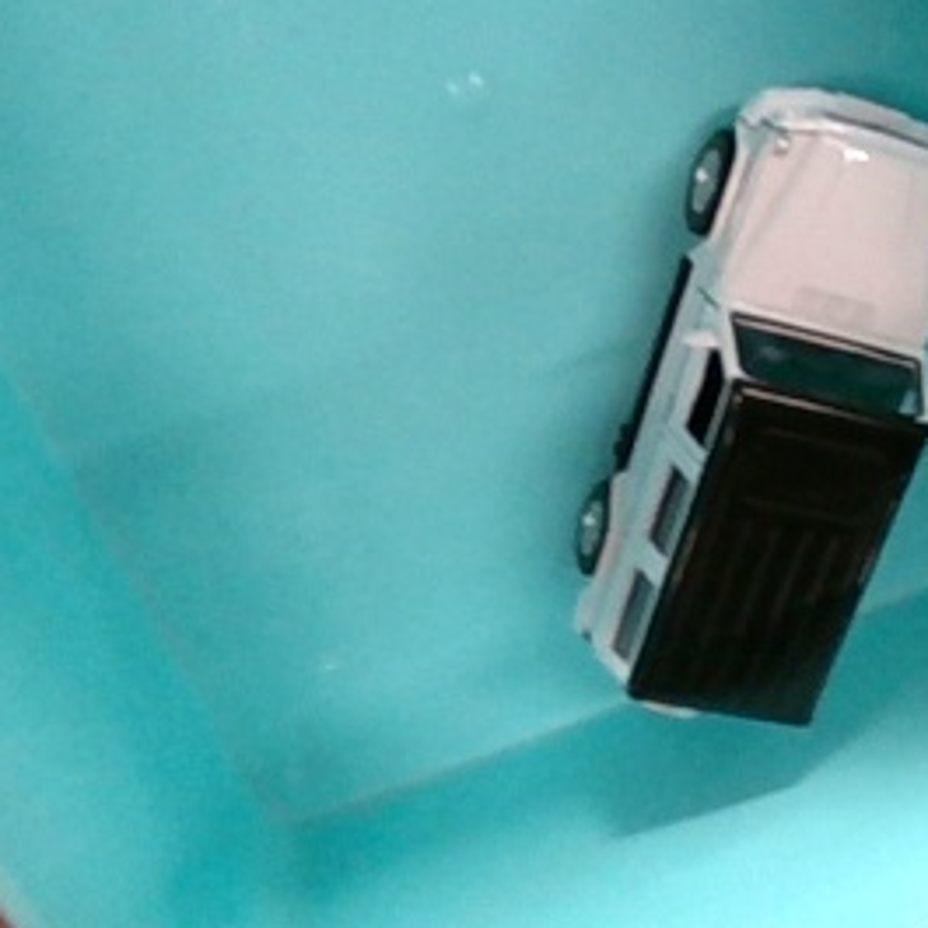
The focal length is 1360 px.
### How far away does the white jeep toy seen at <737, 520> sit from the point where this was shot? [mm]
268 millimeters

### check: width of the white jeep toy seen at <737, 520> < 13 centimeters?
yep

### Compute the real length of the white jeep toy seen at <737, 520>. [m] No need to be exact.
0.13 meters

